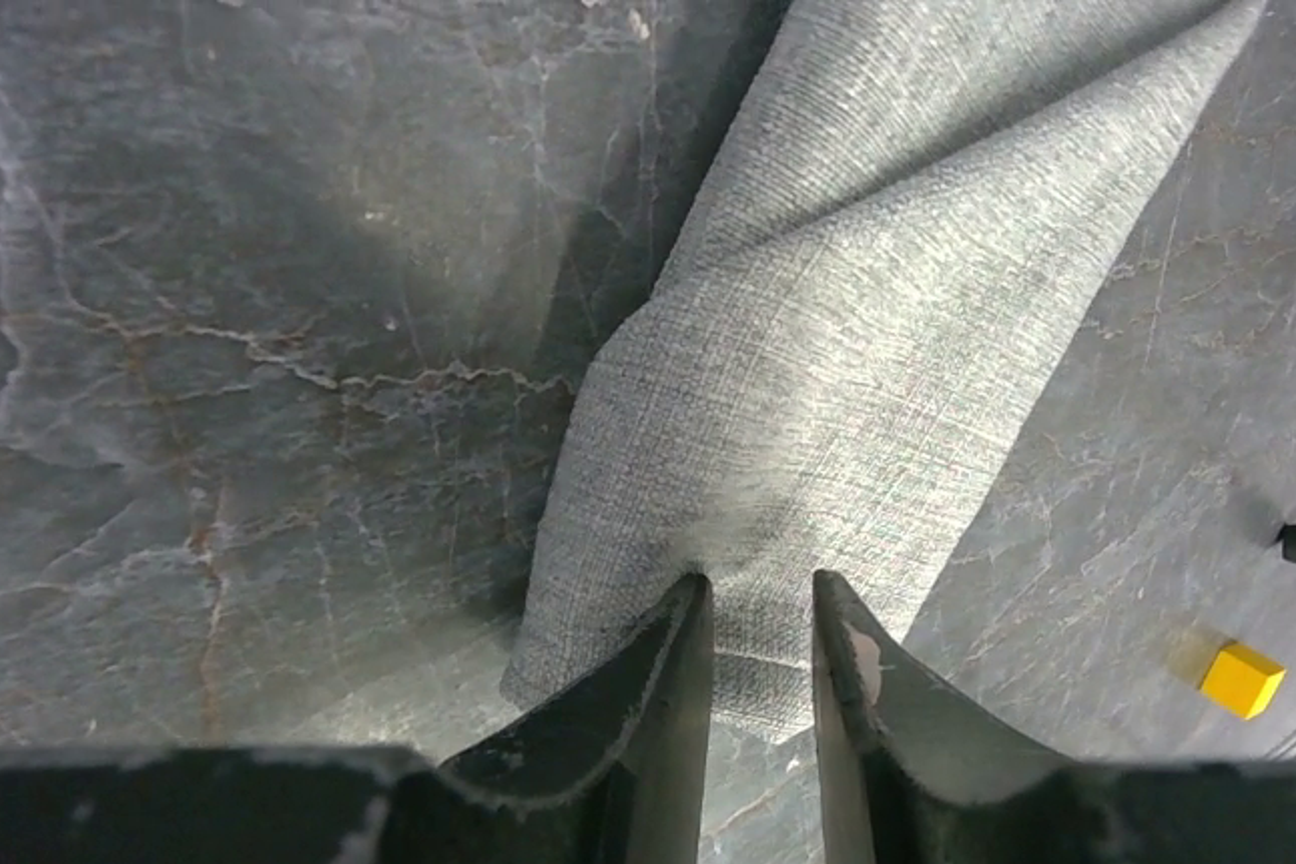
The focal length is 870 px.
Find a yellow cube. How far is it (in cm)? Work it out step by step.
Location: (1240, 680)
Edges: (1226, 708), (1257, 652)
Apparent size = sqrt((1257 - 1226)^2 + (708 - 652)^2) = 64 px
Actual size: about 3.2 cm
Distance from the camera = focal length * actual size / apparent size = 870 * 3.2 / 64 = 43.5 cm
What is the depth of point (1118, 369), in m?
0.231
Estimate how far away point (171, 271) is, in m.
0.090
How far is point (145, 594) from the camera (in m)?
0.102
